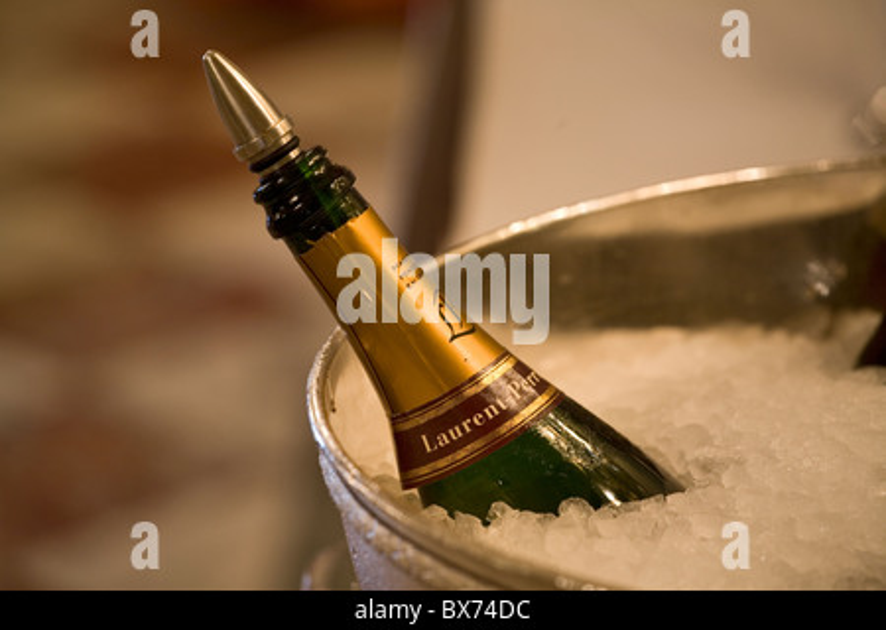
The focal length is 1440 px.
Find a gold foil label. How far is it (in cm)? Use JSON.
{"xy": [398, 339], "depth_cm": 48.1}
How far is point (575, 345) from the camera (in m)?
0.555
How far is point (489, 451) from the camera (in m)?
0.486
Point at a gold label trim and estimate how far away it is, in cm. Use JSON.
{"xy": [471, 420], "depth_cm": 48.5}
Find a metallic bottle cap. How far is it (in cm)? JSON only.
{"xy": [245, 111], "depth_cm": 44.1}
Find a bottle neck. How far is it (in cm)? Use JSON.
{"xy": [373, 284], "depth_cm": 47.7}
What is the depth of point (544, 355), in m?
0.550
